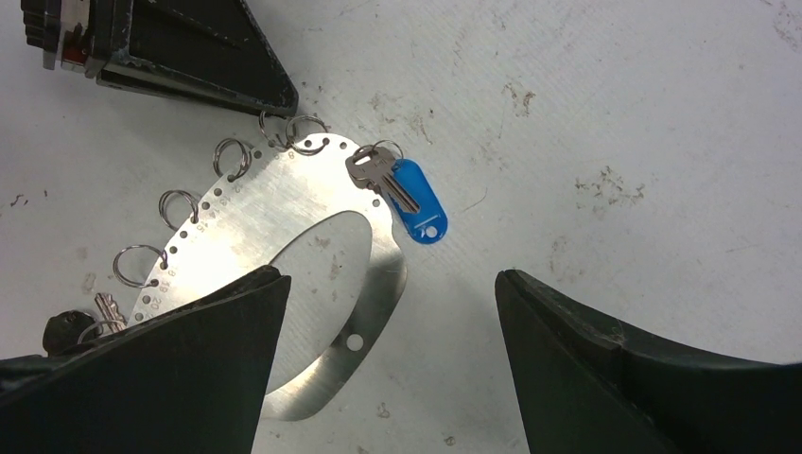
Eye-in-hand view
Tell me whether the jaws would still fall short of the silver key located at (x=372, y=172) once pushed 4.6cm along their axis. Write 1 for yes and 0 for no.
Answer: 1
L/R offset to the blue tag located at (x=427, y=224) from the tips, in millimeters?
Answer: right 19
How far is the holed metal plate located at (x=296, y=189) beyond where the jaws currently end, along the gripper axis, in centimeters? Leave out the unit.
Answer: 7.7
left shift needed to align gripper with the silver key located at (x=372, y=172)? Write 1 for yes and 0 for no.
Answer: 1
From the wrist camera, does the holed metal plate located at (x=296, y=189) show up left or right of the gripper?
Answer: left
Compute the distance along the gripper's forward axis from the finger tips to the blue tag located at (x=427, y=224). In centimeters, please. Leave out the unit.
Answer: 6.0
